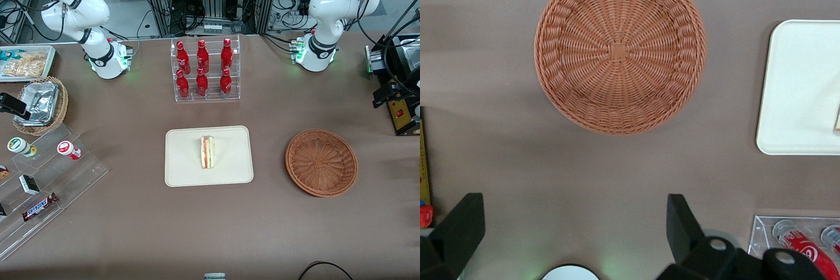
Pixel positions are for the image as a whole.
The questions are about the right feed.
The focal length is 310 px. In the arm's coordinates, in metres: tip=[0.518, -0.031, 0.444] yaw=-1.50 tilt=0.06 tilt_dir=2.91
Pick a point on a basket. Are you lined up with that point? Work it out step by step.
Basket: pixel (619, 48)
Going straight down, the gripper lands at: (597, 76)
Gap right in the image ≈ 0.042 m
Gap up in the image ≈ 0.052 m
Image right, in the arm's axes = (cos(yaw), sin(yaw)) = (cos(-1.50), sin(-1.50)) = (0.071, -0.997)
Image up, in the arm's axes = (-sin(yaw), cos(yaw)) = (0.997, 0.071)
Move = gap right · image right + gap up · image up = 0.042 · (0.071, -0.997) + 0.052 · (0.997, 0.071) = (0.055, -0.038) m
New position = tip + move = (0.518, -0.031) + (0.055, -0.038) = (0.573, -0.069) m
Distance to move = √(0.055² + (-0.038)²) = 0.067 m
Lined up (within 0.02 m)? 0.067 ≥ 0.02, so no
